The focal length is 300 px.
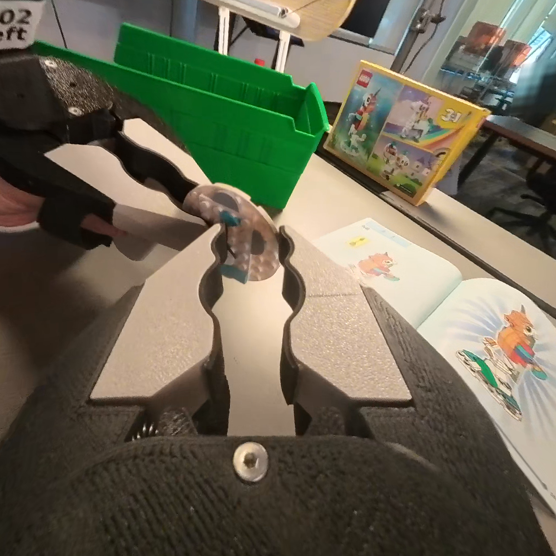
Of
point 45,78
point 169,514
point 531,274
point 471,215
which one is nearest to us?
point 169,514

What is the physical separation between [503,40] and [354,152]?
20.522 feet

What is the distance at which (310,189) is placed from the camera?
1.330 feet

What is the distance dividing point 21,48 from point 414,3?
5394 millimetres

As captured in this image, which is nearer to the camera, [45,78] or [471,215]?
[45,78]

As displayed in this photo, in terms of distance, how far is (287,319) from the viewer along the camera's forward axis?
23.6cm

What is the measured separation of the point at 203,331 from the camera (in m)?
0.079

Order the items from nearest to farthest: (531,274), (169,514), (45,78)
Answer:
(169,514)
(45,78)
(531,274)

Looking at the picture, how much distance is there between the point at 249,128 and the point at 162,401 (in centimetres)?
26.7

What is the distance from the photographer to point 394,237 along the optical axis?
368mm

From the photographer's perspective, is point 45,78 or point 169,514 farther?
point 45,78

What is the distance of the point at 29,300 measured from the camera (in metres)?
0.178

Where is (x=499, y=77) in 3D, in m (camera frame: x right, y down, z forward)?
(3.455, -3.175, 4.769)

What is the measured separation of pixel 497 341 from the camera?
10.14 inches

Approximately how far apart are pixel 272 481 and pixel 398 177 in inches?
19.52

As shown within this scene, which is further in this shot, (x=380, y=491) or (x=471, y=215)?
(x=471, y=215)

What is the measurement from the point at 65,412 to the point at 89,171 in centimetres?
11.7

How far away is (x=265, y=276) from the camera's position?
170mm

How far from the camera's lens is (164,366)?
0.070 metres

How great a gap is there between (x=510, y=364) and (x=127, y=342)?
0.912 ft

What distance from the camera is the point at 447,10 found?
3857mm

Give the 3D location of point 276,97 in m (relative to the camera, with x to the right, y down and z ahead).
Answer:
(-0.005, -0.271, 0.426)

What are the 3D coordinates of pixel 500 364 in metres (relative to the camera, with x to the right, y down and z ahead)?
(0.163, 0.062, 0.243)
